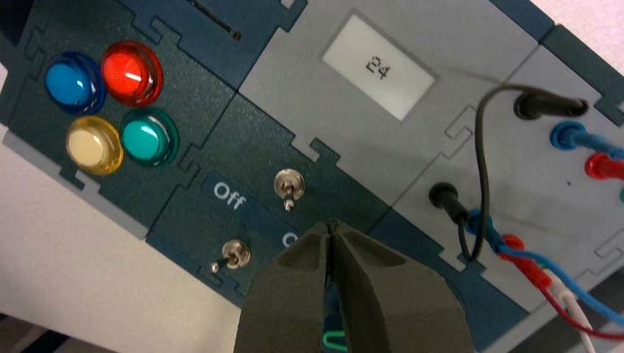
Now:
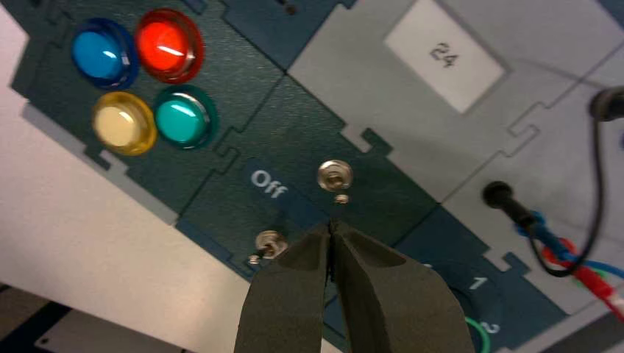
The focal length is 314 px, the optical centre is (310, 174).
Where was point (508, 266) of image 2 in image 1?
[463, 266]
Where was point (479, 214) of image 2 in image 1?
[428, 215]
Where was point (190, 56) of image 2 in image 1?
[151, 81]
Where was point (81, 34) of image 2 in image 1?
[52, 66]
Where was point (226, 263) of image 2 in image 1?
[195, 275]
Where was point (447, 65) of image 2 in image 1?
[381, 76]
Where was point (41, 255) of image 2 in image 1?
[32, 281]
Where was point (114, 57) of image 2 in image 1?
[83, 86]
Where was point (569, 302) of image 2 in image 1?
[526, 301]
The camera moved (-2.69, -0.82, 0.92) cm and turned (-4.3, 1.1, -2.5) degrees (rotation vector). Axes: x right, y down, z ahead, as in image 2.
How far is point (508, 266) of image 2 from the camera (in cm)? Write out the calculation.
Match in image 1: (463, 266)
Lens distortion: small
With the camera's turn undone = (463, 266) rotated by (4.3, -1.1, 2.5) degrees = (449, 246)
Disparity in x = 449 - 508 = -59 px
Pixels from centre = 449 - 310 = 139 px
Depth = (focal length * move right - pixels from centre * move ahead) / disparity = (314 * (-2.69) - 139 * 0.92) / (-59) = (-844.66 - 127.88) / (-59) = -972.54 / (-59) = 16.5 cm
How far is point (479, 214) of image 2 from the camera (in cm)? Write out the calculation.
Match in image 1: (428, 215)
Lens distortion: small
With the camera's turn undone = (428, 215) rotated by (4.3, -1.1, 2.5) degrees = (419, 196)
Disparity in x = 419 - 479 = -60 px
Pixels from centre = 419 - 310 = 109 px
Depth = (focal length * move right - pixels from centre * move ahead) / disparity = (314 * (-2.69) - 109 * 0.92) / (-60) = (-844.66 - 100.28) / (-60) = -944.94 / (-60) = 15.7 cm
